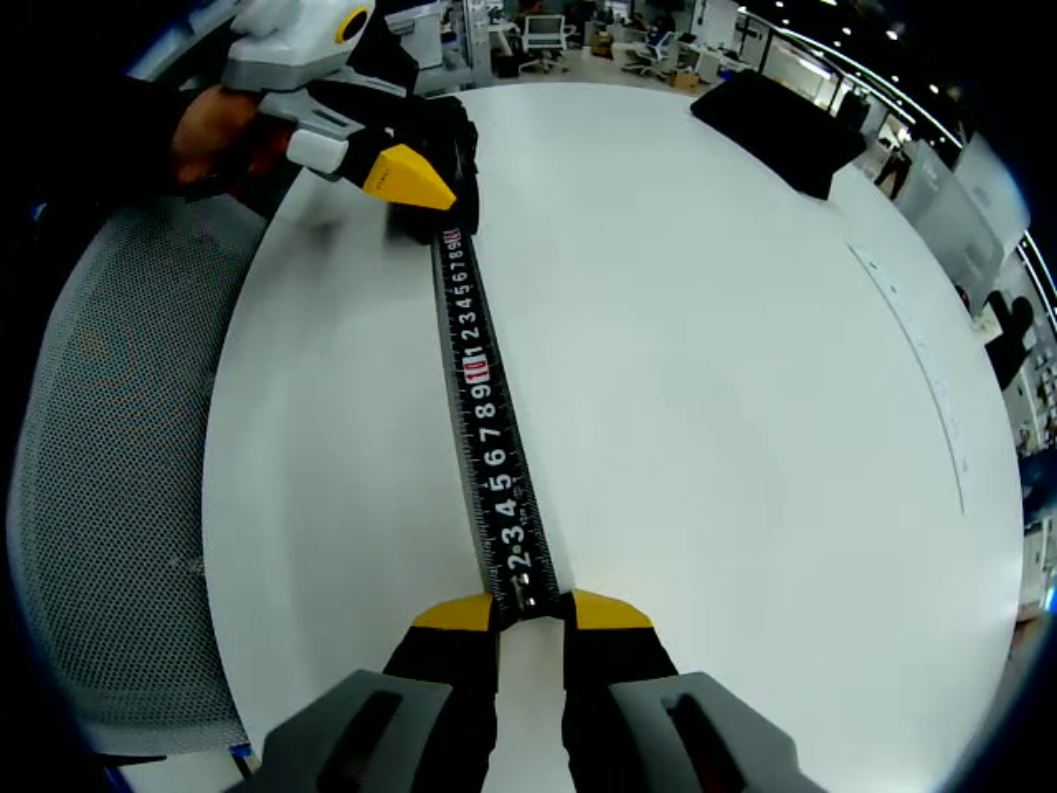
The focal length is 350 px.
Q: How wide does the black tape measure near 501,496 measure, in mm? Roughly is fine. Tell me briefly.
A: The estimated width of the black tape measure near 501,496 is 22 millimetres.
